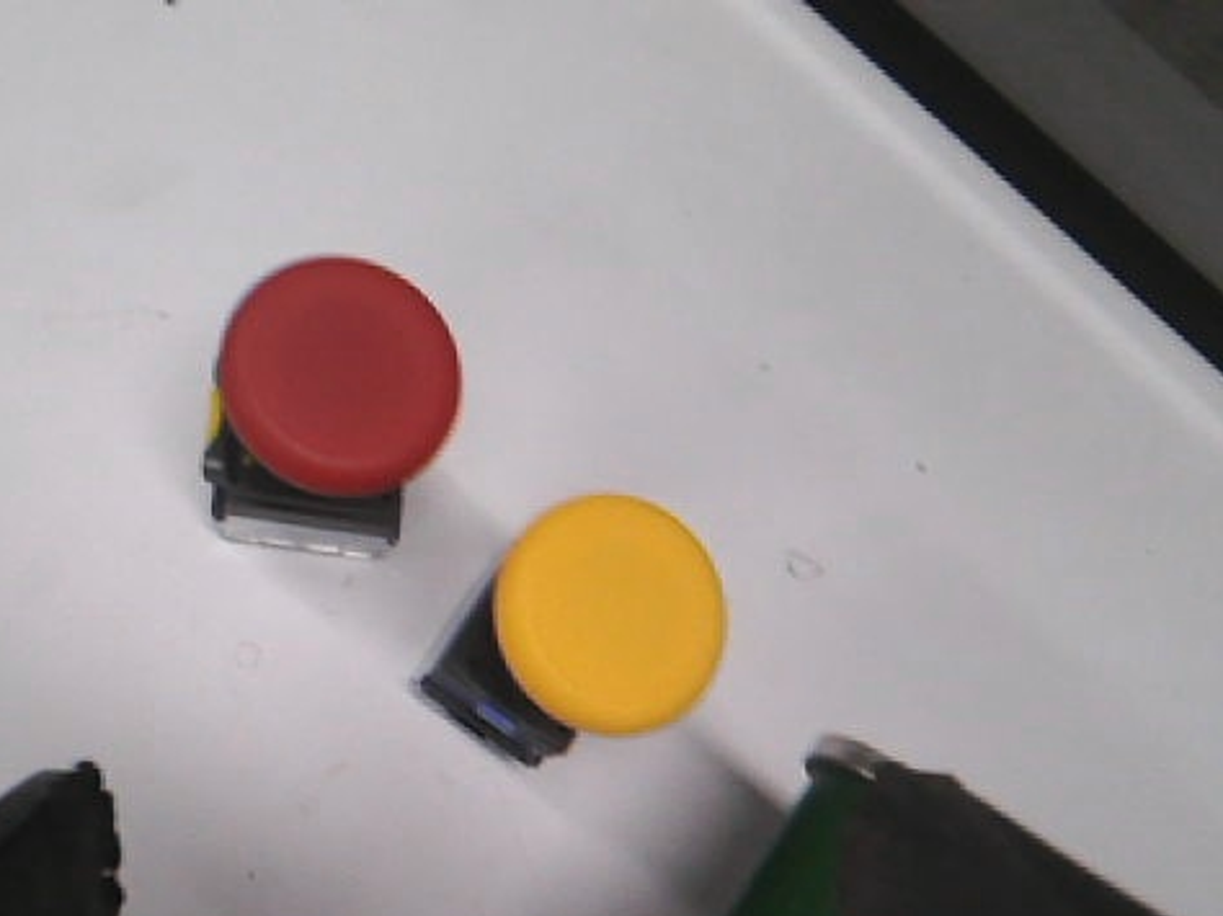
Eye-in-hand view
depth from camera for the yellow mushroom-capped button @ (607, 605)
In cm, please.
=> 20.0
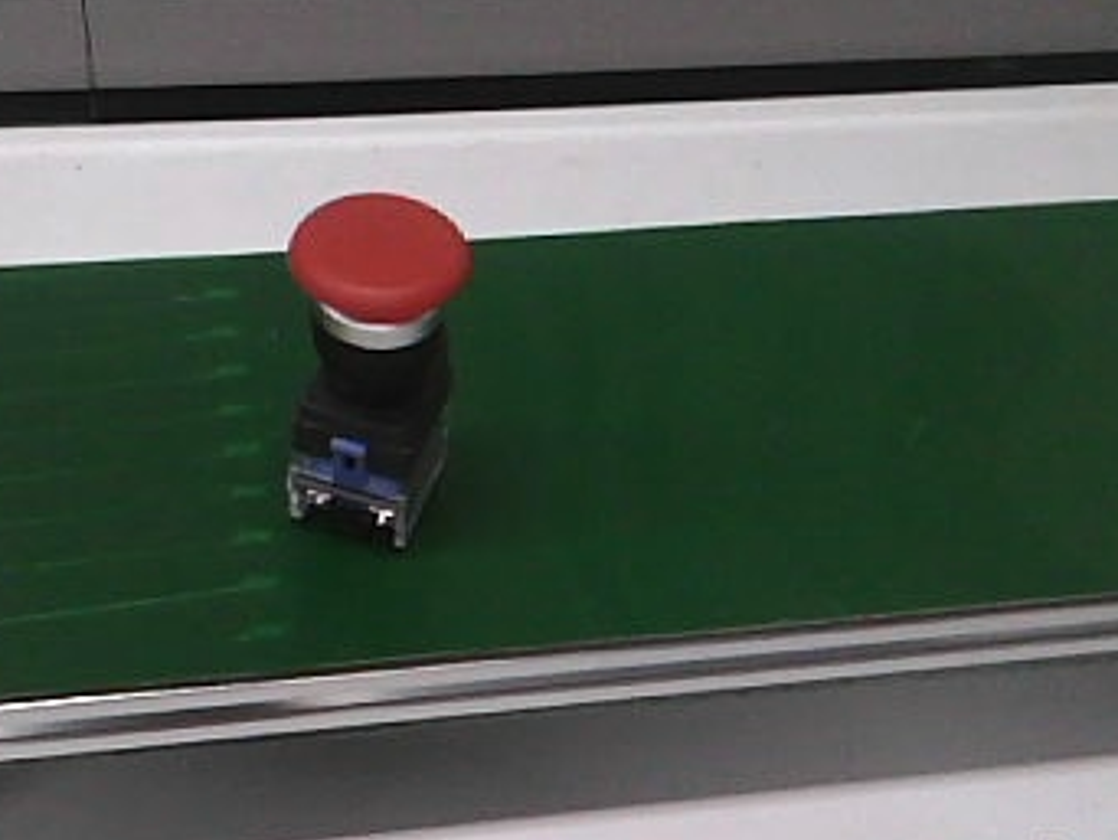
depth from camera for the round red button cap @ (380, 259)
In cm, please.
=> 33.6
